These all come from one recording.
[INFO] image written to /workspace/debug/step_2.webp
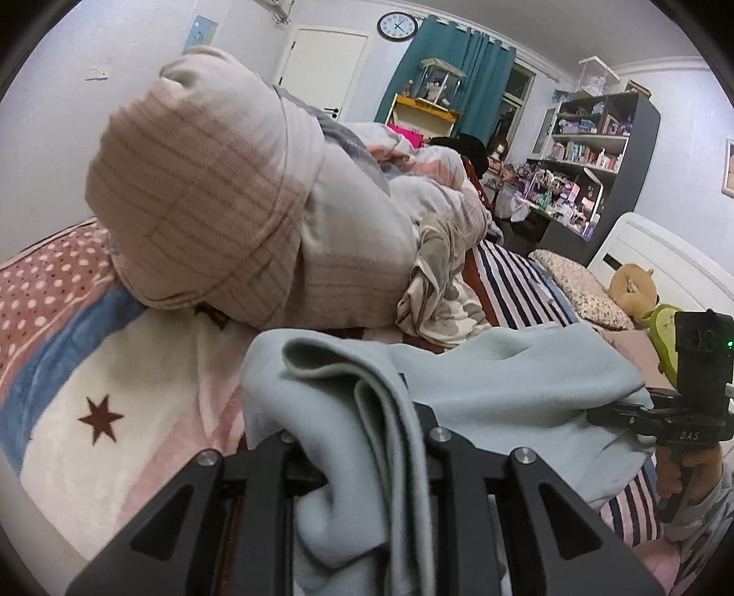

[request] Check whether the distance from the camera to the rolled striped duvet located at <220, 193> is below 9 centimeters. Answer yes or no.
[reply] No.
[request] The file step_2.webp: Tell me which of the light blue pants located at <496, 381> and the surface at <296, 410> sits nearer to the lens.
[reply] surface at <296, 410>
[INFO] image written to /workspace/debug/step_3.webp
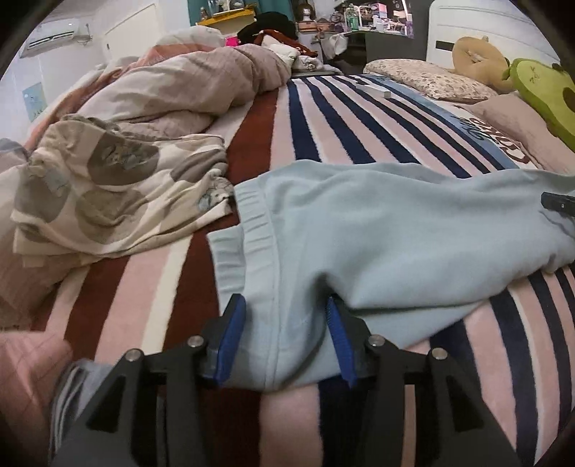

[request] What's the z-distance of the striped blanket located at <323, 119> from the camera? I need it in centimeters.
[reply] 38.5
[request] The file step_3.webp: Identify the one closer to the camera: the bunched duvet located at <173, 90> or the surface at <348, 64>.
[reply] bunched duvet located at <173, 90>
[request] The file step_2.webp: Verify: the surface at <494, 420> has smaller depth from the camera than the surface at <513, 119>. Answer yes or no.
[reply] Yes.
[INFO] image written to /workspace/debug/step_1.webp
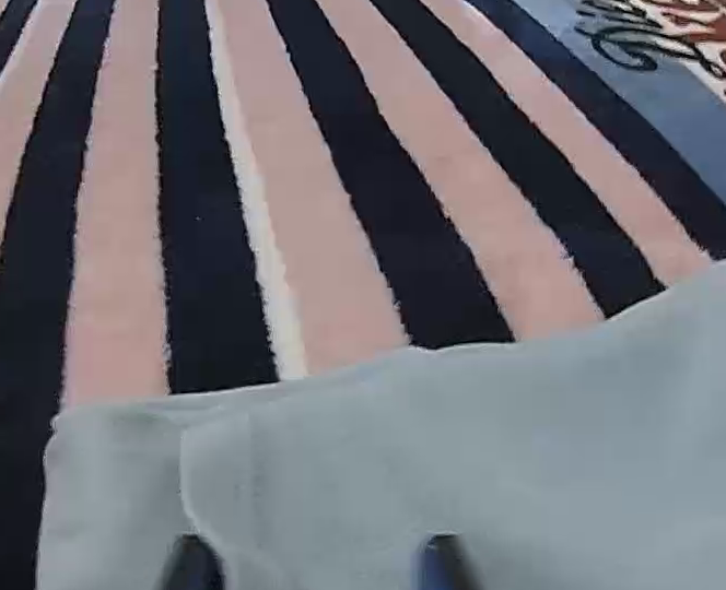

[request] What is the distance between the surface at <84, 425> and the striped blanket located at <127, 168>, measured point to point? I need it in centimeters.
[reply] 16.2
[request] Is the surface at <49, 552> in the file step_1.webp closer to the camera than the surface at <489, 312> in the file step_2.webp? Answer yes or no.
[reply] Yes.
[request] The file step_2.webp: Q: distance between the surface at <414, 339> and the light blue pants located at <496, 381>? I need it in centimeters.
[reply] 27.1
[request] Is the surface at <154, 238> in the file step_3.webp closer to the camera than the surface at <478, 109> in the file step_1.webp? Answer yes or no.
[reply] Yes.
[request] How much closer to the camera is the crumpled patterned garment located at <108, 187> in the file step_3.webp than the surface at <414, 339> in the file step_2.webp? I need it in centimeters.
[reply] 23.3
